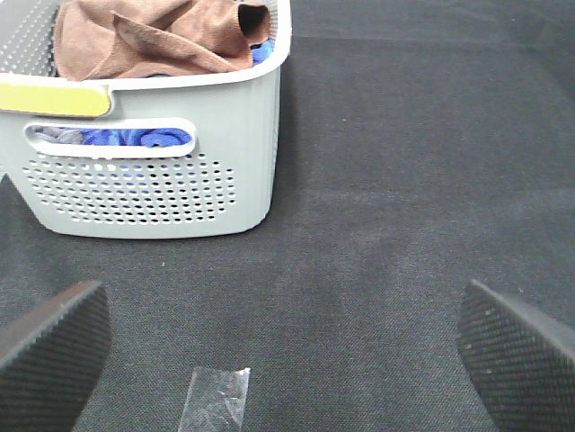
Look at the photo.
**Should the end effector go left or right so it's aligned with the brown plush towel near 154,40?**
Pretty sure it's left.

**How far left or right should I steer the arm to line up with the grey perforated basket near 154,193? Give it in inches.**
About 4.2 inches to the left, I think.

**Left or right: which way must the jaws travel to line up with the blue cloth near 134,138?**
Left!

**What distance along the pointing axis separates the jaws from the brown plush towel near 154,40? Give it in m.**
It's 0.365 meters.

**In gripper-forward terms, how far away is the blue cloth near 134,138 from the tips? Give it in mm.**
Roughly 222 millimeters ahead of the tips.

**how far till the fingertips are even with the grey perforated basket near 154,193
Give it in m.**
0.251 meters forward.

